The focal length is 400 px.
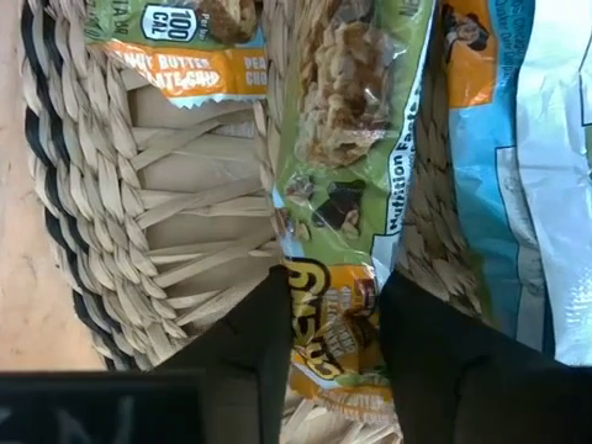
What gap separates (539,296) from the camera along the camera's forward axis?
81 millimetres

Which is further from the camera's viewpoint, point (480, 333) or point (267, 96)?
point (267, 96)

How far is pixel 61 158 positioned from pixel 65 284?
3.9 cm

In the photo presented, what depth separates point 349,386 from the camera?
0.306ft

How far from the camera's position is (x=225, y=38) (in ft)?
0.302

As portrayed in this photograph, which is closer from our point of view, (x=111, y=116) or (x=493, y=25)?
(x=493, y=25)

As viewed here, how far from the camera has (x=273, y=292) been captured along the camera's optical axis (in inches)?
3.41

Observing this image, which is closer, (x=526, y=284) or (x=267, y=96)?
(x=526, y=284)

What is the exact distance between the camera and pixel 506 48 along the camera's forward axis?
0.255 ft

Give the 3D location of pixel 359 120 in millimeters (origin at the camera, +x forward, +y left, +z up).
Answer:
(79, -13, 20)

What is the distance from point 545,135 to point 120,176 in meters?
0.105

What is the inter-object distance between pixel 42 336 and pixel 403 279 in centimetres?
11.4

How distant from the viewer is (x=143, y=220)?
0.113m

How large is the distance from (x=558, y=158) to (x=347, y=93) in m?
0.046

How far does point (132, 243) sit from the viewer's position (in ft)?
0.375

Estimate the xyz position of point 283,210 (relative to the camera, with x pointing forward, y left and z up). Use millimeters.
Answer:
(88, 3, 3)

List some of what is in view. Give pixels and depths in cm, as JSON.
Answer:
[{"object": "green-wrapped bar", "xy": [344, 147], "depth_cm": 8.1}, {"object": "blue-and-white bar", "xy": [551, 185], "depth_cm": 8.2}]

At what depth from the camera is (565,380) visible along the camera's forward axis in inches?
1.62
